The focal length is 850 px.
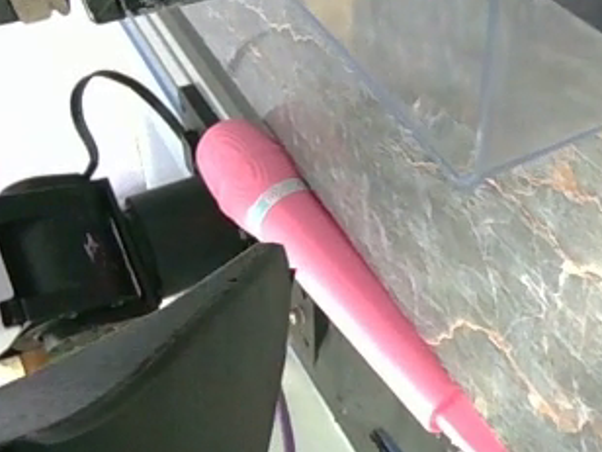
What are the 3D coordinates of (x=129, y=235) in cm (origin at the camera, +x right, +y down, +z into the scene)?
(-8.8, 0.4, 47.9)

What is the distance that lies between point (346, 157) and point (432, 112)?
0.091 m

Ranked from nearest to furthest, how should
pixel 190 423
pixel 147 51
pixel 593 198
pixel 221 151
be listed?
pixel 190 423
pixel 593 198
pixel 221 151
pixel 147 51

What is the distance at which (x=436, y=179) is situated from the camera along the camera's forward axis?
29.0cm

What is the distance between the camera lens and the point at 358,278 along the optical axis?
38.2 centimetres

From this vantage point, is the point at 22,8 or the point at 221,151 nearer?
the point at 22,8

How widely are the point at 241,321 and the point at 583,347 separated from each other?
0.148 m

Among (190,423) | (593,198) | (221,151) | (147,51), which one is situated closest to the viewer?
(190,423)

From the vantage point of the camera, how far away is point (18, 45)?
0.748m

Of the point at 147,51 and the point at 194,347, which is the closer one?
the point at 194,347

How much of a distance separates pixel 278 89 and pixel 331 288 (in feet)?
0.332

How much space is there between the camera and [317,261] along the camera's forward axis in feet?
1.304

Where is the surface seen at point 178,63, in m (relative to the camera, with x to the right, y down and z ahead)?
(-0.078, -0.109, 0.582)

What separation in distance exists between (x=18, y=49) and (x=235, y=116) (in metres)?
0.324

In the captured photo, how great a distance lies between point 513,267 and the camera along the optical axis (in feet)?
0.856

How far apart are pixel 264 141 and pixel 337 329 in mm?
103

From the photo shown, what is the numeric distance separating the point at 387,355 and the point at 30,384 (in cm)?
27.7

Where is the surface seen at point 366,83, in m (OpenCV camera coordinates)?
(0.025, -0.054, 0.316)

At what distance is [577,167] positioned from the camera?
0.690 feet

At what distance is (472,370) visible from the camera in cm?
31.6

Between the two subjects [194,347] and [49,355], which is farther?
[49,355]

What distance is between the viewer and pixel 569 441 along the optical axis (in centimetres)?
26.5

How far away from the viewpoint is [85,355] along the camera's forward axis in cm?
10.3
